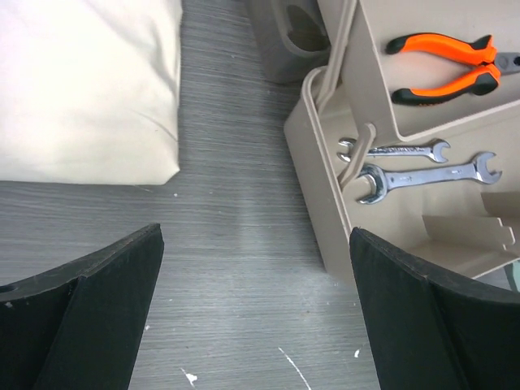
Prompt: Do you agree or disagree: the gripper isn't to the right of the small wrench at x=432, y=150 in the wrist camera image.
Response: Agree

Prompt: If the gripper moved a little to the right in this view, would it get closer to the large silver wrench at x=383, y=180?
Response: Yes

